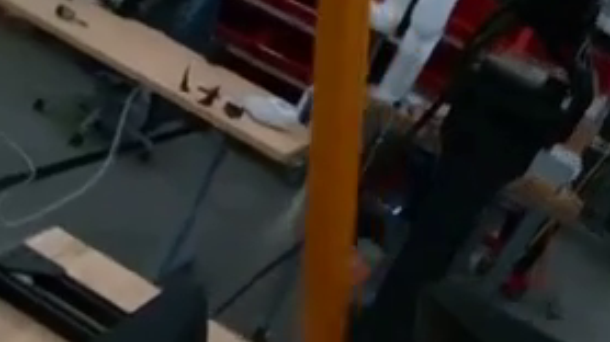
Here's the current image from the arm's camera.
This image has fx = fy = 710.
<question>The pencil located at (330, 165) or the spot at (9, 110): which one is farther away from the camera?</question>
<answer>Probably the spot at (9, 110).</answer>
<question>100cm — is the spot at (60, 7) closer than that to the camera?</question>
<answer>no</answer>
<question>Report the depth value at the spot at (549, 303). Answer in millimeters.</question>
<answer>Somewhere near 4331mm.</answer>
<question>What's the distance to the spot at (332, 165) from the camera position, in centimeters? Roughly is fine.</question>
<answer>Approximately 12cm.</answer>
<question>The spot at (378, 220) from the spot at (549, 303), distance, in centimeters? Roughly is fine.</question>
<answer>They're about 200cm apart.</answer>
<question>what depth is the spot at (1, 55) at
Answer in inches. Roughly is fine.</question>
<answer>Around 170in.</answer>
